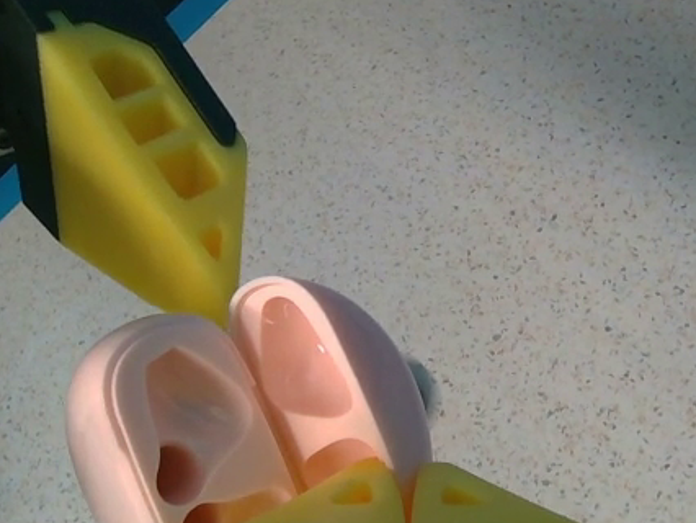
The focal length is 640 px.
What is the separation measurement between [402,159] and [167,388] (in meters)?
0.39

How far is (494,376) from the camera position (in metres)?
0.36

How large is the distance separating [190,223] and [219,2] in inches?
24.31

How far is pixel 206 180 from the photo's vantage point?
12.8 centimetres

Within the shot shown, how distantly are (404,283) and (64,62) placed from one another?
1.028 ft

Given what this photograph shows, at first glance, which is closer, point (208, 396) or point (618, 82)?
point (208, 396)

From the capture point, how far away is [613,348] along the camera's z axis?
0.34 metres

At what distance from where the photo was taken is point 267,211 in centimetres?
49.7

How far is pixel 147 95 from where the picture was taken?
4.93 inches

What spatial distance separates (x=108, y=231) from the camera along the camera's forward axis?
0.14 metres

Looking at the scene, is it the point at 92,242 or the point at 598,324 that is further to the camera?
the point at 598,324

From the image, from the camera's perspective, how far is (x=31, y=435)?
1.639ft

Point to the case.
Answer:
[203,433]

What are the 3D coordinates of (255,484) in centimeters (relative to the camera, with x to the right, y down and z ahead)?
(-1.3, 3.2, 9.2)

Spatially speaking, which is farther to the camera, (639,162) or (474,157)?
(474,157)

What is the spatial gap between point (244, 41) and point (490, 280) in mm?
360

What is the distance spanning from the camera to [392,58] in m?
0.51

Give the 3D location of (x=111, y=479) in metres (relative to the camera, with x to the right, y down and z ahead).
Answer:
(-0.030, 0.028, 0.083)
